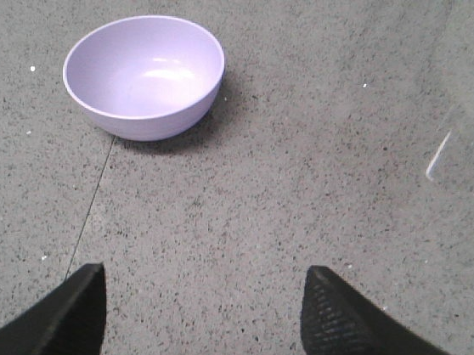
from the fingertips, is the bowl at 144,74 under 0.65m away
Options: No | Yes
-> Yes
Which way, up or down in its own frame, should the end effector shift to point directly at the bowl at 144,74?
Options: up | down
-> up
